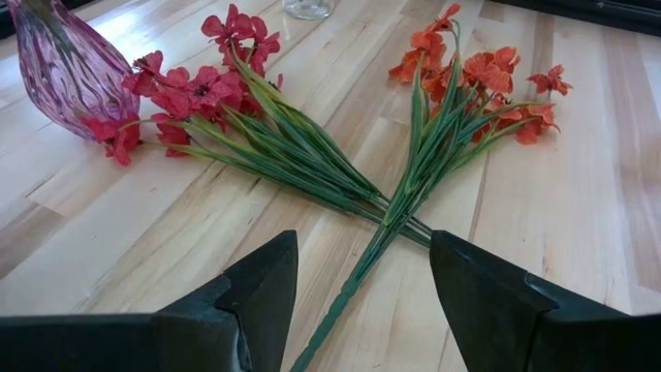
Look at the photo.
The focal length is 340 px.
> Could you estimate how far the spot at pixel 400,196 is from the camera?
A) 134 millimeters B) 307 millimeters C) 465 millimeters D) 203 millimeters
D
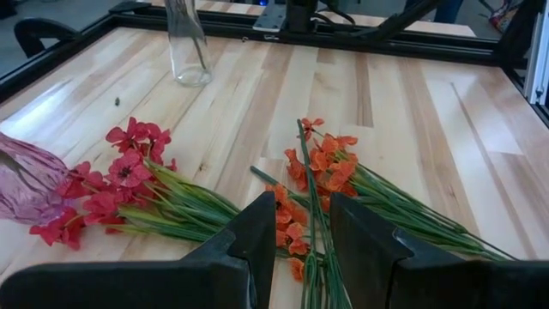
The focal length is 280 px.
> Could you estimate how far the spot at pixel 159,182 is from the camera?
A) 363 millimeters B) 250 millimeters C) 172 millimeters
B
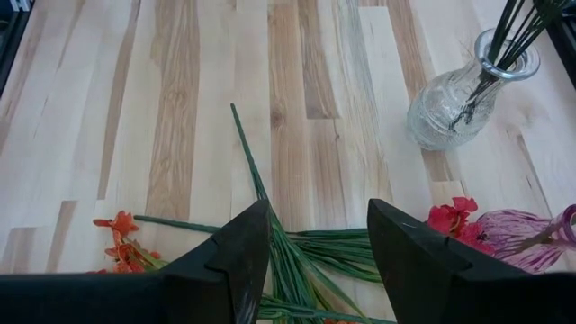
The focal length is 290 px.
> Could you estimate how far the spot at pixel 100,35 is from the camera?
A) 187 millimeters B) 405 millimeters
B
